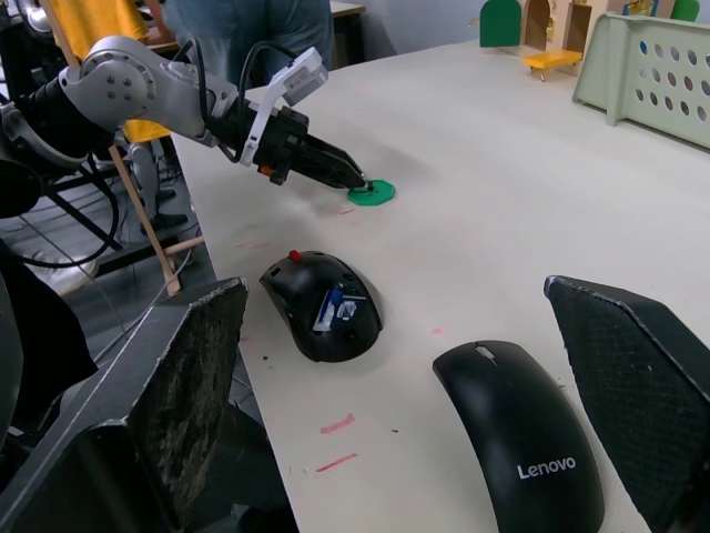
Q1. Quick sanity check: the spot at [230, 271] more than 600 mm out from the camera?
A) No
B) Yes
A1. A

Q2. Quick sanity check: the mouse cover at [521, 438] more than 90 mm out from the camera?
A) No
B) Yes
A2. B

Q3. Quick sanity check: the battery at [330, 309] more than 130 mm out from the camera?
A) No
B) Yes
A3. B

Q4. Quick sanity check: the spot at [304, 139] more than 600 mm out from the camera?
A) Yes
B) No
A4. B

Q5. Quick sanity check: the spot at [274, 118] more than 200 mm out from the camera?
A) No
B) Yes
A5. B

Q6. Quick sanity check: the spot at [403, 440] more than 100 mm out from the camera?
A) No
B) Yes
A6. B

